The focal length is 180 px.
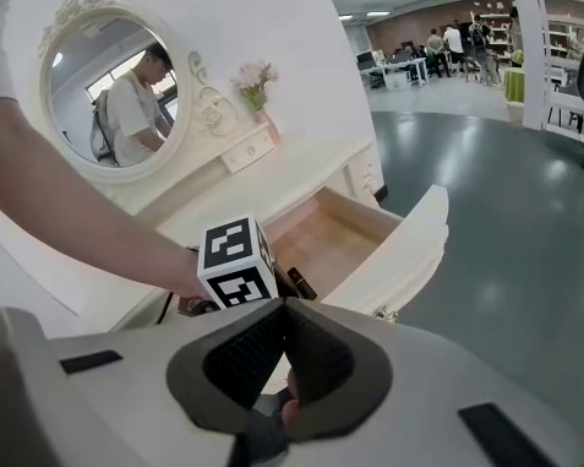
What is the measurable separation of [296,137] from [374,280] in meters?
0.519

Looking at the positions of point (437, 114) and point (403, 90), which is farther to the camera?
point (403, 90)

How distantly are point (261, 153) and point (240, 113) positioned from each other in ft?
0.618

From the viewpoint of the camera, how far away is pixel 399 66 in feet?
11.354

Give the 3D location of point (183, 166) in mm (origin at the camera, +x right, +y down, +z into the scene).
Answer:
(-372, -223, 549)

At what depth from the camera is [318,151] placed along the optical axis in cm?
42.0

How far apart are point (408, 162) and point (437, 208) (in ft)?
5.346

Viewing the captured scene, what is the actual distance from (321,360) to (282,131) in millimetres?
746

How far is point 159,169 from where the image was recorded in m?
0.514

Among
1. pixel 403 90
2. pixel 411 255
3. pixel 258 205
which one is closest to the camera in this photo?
pixel 411 255

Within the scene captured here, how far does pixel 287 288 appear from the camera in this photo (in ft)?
1.022

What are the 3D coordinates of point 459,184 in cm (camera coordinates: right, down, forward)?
(124.4, -32.8, 106.8)

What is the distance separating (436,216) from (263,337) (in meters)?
0.257

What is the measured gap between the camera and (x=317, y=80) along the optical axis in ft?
2.115

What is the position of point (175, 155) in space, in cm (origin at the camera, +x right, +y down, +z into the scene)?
(-38.9, -25.3, 52.1)

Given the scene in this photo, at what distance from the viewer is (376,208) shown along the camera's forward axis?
0.306 meters

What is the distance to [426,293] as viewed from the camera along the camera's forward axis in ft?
2.537

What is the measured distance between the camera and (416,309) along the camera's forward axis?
75.1cm

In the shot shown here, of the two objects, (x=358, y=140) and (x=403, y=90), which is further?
(x=403, y=90)

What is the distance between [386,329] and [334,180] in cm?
40.4

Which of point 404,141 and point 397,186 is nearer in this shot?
point 397,186

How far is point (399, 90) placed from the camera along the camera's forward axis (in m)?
3.418

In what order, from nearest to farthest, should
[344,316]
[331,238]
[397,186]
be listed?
1. [344,316]
2. [331,238]
3. [397,186]
